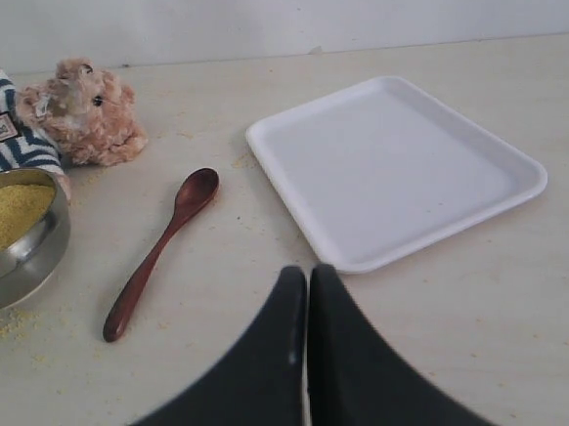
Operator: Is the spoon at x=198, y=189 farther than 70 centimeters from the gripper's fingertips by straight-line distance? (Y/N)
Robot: N
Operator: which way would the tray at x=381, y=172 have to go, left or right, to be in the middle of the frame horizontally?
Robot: Left
